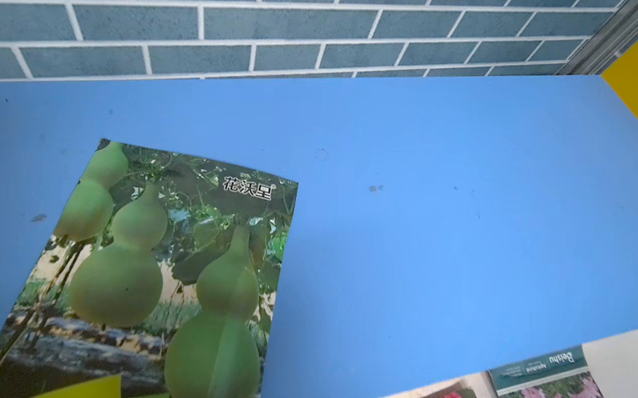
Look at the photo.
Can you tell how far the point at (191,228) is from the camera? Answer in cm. 16.8
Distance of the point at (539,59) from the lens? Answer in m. 0.640
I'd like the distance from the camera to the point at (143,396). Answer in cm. 12.5
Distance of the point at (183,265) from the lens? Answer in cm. 15.7
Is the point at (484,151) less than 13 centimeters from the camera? no
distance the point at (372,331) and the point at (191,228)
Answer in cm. 10.5
